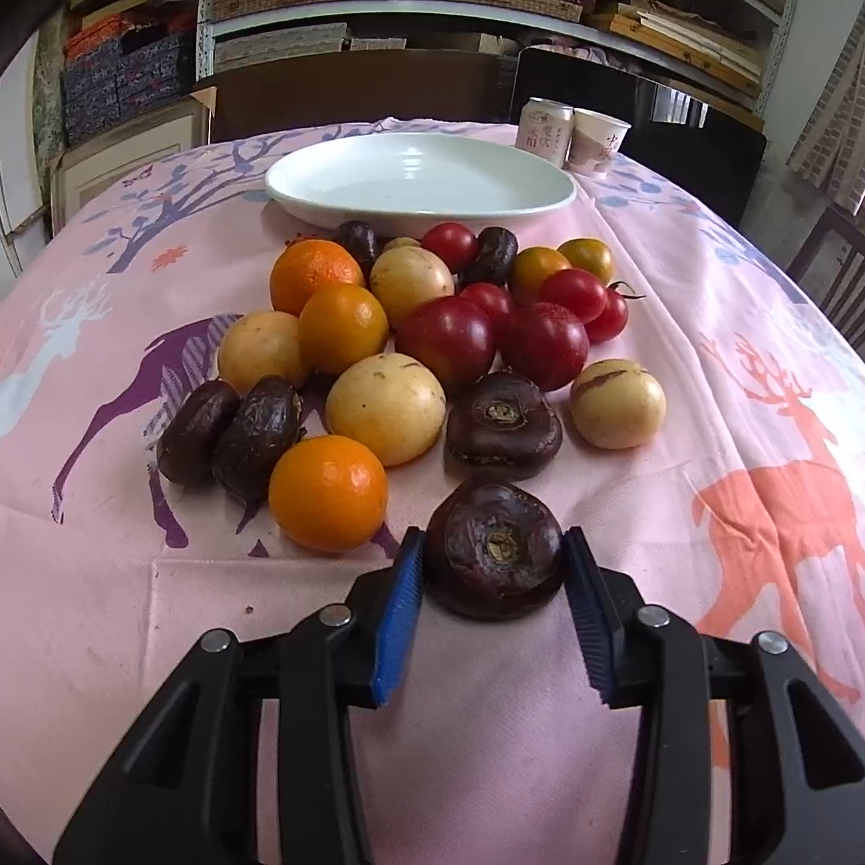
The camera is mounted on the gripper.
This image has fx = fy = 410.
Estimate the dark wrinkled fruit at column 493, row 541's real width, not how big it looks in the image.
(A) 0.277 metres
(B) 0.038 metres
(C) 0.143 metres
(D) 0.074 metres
B
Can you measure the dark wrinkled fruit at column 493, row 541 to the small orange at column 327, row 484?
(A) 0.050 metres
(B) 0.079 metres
A
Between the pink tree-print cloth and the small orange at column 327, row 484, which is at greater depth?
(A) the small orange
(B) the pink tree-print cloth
B
